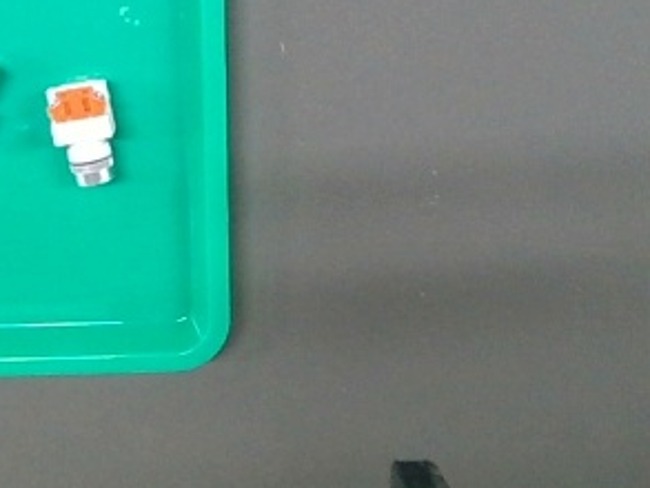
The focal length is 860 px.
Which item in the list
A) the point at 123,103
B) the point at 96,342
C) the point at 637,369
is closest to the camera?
the point at 123,103

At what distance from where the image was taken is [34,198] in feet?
1.81

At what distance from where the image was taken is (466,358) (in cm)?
63.7

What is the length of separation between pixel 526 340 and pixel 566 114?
16.2 cm

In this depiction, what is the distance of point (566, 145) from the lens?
596 millimetres

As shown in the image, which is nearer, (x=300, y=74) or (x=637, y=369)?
(x=300, y=74)

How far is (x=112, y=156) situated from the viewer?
52.8 centimetres

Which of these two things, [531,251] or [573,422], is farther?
[573,422]

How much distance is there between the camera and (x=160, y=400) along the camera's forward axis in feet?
2.01

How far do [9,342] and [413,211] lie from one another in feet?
0.95

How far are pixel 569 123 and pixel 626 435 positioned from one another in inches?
9.60

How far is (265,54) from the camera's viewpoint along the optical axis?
1.789 feet

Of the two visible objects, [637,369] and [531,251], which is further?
[637,369]

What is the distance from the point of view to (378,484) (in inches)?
26.04

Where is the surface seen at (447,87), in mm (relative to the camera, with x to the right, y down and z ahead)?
(77, -102, 570)

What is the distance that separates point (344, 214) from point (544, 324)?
0.547 feet

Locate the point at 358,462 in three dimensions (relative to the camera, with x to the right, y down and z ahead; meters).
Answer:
(0.022, 0.160, 0.653)

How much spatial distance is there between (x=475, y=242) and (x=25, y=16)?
0.34 meters

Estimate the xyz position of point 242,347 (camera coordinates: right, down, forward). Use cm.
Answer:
(-5.9, 7.2, 60.9)

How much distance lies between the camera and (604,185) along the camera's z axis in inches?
23.98

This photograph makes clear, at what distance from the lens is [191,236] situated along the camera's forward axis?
0.57 m

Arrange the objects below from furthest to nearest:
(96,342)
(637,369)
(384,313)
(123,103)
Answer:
1. (637,369)
2. (384,313)
3. (96,342)
4. (123,103)

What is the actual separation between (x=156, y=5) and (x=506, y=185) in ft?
0.86
